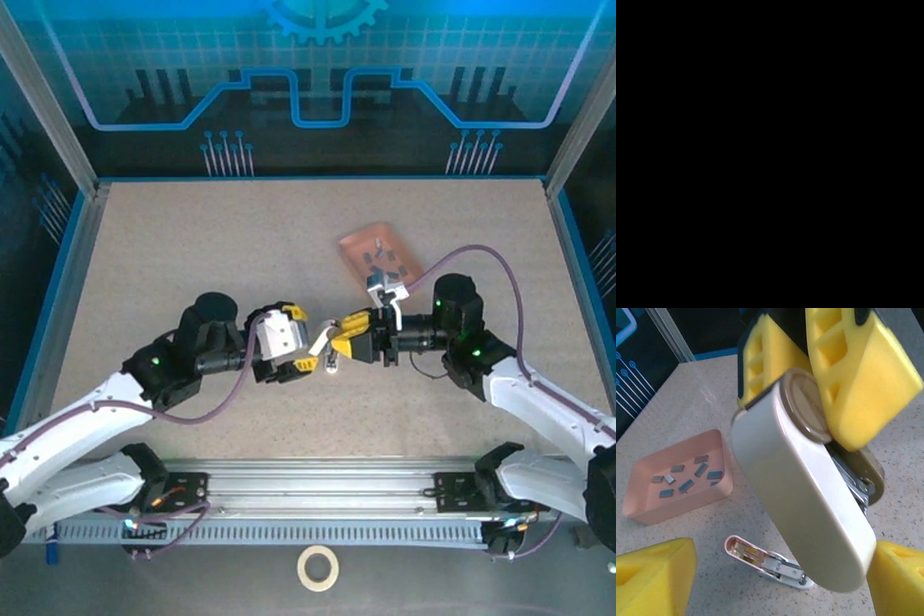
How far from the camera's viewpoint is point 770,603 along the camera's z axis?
286mm

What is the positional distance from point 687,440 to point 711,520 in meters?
0.159

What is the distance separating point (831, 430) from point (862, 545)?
36 millimetres

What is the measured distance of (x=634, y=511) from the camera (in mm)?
416

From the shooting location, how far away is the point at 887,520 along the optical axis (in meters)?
0.299

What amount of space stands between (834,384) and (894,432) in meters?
0.342

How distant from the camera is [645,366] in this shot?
71.9 centimetres

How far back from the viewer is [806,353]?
113mm

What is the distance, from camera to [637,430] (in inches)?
24.56

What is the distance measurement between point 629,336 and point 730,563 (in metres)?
0.663

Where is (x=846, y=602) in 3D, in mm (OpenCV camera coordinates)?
(82, 149, 262)

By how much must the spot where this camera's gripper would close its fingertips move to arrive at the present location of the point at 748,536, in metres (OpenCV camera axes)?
(-0.032, 0.069, 0.254)

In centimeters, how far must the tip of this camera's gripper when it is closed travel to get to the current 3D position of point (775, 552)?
24.3

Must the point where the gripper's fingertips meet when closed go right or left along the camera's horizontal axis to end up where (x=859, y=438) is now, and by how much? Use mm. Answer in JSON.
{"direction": "right", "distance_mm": 26}

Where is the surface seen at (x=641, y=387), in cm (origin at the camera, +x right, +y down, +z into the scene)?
(-36.4, -21.0, 71.0)

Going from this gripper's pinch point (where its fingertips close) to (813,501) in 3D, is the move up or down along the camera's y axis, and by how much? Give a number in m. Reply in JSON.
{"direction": "up", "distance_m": 0.023}

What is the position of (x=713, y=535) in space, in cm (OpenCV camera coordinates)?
(-8.3, 10.8, 36.7)

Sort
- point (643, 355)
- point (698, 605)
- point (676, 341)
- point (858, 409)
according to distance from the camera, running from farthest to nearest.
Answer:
point (676, 341) > point (643, 355) > point (698, 605) > point (858, 409)

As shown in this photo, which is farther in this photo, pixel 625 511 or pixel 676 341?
pixel 676 341

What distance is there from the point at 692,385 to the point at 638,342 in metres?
0.196

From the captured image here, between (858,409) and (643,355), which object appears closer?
(858,409)

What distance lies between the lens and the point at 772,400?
0.069 metres

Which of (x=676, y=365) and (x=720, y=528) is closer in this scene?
(x=720, y=528)

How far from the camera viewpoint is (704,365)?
2.404 ft

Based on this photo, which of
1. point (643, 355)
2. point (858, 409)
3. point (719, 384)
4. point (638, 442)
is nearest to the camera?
point (858, 409)

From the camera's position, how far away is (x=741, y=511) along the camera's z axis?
37.8 centimetres

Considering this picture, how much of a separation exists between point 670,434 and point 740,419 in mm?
535
